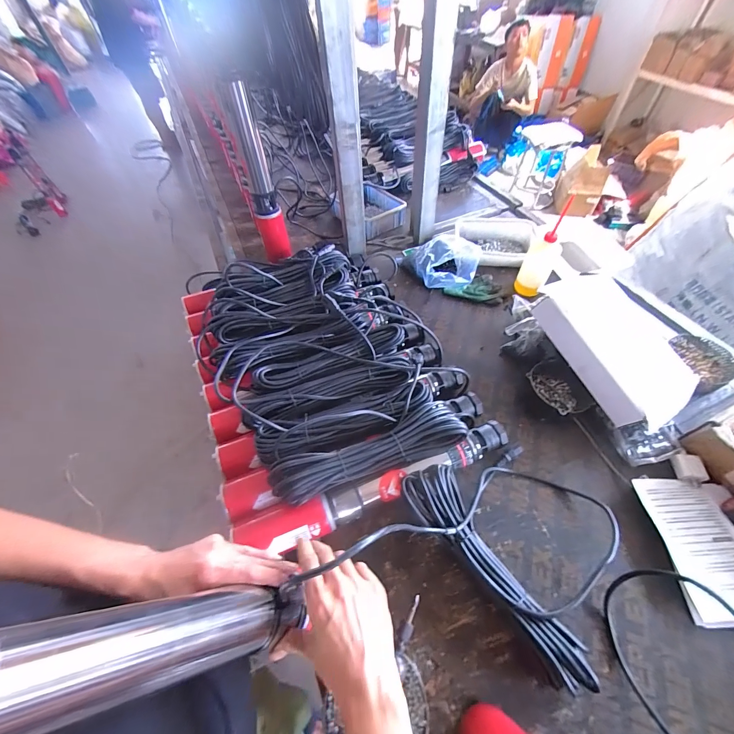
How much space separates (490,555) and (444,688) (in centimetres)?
19.5

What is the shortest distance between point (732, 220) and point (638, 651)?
5.053 feet

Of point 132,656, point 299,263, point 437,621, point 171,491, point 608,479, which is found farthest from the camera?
point 171,491

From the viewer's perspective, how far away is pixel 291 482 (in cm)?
53.8

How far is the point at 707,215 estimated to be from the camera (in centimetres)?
137.8

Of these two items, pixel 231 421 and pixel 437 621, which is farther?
pixel 231 421

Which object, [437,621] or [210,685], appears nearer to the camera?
[210,685]

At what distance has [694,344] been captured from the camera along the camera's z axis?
2.662 feet

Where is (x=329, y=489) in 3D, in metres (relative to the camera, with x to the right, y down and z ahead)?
(-0.066, 0.214, 0.566)

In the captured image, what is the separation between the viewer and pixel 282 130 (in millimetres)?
1775

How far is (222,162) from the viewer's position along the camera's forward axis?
1.605 meters

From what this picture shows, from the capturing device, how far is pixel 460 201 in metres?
1.383

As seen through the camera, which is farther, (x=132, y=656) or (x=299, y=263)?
(x=299, y=263)

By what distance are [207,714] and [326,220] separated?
4.447 ft

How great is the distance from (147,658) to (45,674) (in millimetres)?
66

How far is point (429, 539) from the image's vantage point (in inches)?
23.11

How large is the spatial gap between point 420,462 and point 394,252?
76.4 centimetres

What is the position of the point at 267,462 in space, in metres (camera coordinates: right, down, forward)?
(-0.177, 0.170, 0.581)

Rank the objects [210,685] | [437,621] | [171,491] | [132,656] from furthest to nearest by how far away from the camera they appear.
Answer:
[171,491], [437,621], [210,685], [132,656]

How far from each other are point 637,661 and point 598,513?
204 mm

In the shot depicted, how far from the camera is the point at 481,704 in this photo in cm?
45.9

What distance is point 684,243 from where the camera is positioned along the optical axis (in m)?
1.427

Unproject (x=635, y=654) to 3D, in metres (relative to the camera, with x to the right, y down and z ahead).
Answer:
(0.405, 0.434, 0.490)
